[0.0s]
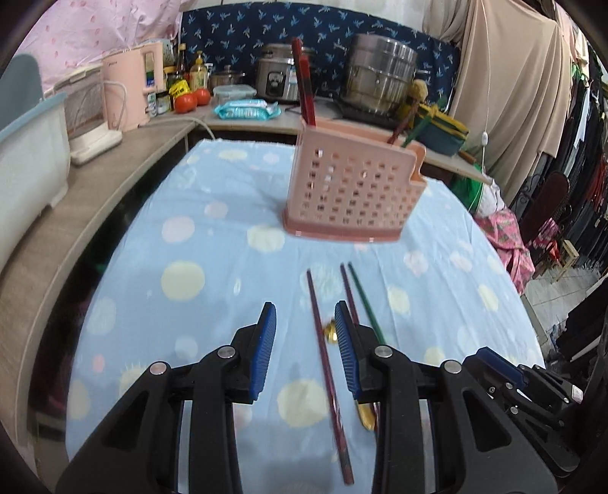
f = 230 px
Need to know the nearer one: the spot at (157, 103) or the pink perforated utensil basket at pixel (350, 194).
The pink perforated utensil basket at pixel (350, 194)
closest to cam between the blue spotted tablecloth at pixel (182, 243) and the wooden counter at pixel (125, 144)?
The blue spotted tablecloth
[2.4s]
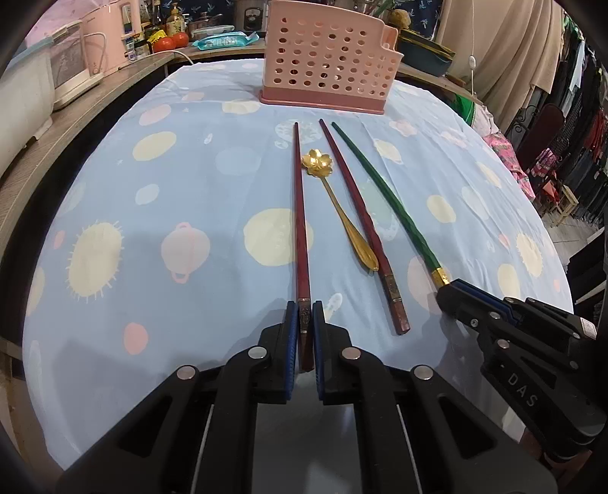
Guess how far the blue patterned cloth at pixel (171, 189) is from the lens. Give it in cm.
16.5 centimetres
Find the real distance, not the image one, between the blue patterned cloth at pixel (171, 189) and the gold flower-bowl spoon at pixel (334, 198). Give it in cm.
13.4 centimetres
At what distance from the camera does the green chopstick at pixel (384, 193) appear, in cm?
19.1 centimetres
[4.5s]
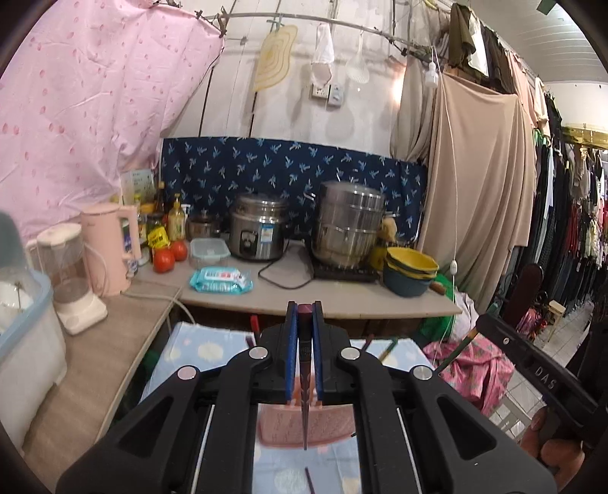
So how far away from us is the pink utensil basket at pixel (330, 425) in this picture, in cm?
28.2 centimetres
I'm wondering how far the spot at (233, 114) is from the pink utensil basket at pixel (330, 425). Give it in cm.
133.5 centimetres
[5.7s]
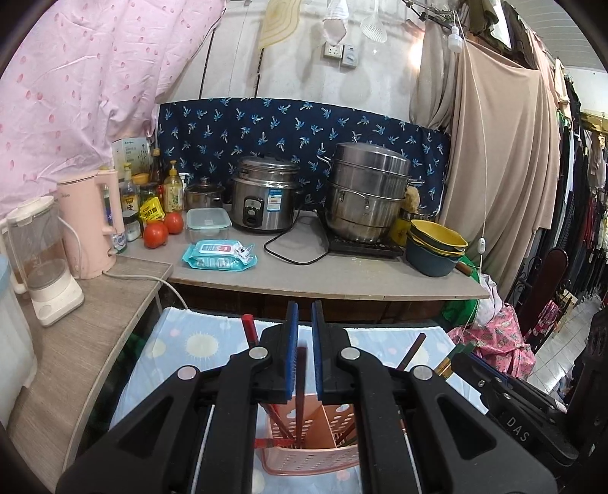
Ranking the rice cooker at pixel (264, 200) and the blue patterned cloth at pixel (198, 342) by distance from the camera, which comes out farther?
The rice cooker
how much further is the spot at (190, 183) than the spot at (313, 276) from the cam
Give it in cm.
39.3 centimetres
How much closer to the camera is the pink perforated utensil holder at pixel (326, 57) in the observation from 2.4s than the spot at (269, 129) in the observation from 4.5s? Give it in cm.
91.0 centimetres
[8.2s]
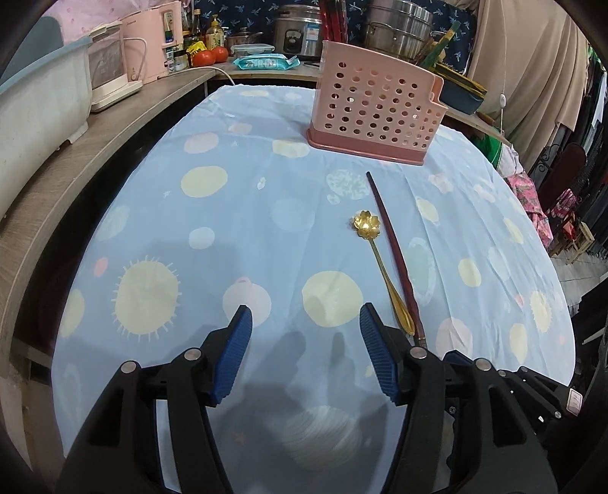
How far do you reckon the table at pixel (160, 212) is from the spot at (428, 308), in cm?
26.4 centimetres
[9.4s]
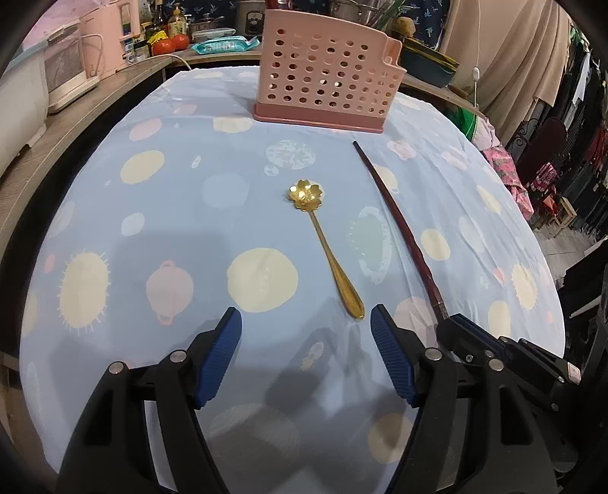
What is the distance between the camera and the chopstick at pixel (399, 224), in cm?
19.7 centimetres
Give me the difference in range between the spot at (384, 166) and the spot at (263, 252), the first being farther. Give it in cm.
8.1 centimetres
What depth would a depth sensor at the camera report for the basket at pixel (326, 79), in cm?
22.1 centimetres
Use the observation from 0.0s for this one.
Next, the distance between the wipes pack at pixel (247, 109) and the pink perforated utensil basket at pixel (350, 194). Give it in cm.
51.6 centimetres
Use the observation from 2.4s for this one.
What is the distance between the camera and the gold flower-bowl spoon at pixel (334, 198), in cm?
18.1 centimetres
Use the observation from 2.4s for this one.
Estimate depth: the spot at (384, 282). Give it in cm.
14.4 centimetres
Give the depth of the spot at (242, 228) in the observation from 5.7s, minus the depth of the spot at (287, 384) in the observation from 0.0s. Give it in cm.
66.7 centimetres
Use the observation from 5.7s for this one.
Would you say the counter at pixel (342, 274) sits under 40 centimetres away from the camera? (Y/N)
N
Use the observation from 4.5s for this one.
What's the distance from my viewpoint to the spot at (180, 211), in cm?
95.4 centimetres
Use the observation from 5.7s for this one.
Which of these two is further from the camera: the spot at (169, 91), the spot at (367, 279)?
The spot at (169, 91)
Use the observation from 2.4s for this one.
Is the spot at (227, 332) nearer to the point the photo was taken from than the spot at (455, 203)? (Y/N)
Y
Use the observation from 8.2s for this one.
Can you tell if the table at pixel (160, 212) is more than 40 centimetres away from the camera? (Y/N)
N
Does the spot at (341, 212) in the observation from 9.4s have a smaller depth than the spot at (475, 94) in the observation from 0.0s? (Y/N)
Y
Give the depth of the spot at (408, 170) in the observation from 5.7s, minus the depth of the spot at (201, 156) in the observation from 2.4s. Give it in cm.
53.3 centimetres
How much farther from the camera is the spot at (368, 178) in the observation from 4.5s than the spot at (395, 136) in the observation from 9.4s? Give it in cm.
87.4 centimetres
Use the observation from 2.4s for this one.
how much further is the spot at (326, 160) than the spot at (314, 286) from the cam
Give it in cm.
5.5 centimetres
